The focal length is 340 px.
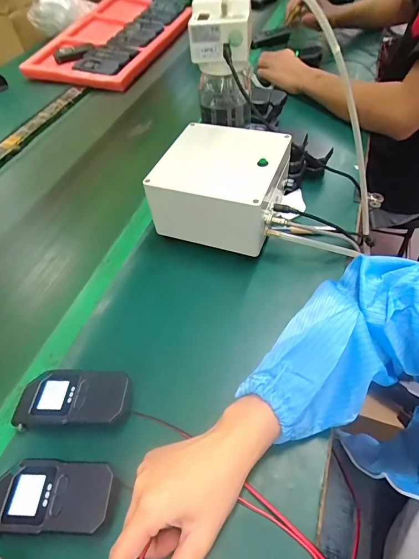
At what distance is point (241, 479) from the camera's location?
0.283 meters

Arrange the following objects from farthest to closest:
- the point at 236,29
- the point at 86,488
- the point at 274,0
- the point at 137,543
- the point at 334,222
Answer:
the point at 274,0
the point at 334,222
the point at 236,29
the point at 86,488
the point at 137,543

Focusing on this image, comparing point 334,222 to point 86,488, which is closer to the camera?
point 86,488

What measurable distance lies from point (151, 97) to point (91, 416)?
100.0 cm

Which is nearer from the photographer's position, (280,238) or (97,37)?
(280,238)

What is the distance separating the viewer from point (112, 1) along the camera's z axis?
1.176m

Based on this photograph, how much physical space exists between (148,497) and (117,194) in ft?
2.365

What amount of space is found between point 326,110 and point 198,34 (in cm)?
33.8

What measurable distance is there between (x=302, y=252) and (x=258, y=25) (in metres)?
1.201

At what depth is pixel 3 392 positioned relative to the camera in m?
0.792

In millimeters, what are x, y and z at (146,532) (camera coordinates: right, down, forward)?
(-46, 186, 252)

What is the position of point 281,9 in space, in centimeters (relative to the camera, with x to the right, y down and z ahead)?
(23.0, -85.7, 108.7)

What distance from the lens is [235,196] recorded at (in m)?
0.415

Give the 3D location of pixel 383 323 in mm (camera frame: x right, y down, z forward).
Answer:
(163, 41, 320)

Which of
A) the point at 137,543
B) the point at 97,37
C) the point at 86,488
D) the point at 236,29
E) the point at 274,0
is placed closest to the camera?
the point at 137,543

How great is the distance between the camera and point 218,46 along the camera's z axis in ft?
1.547

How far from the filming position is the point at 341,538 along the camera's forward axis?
441 millimetres

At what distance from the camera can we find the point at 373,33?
40.76 inches

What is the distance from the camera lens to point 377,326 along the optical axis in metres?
0.323

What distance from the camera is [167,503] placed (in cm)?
25.9

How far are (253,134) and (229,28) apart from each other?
134mm

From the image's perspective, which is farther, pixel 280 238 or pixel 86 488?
pixel 280 238

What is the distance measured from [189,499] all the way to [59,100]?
892mm
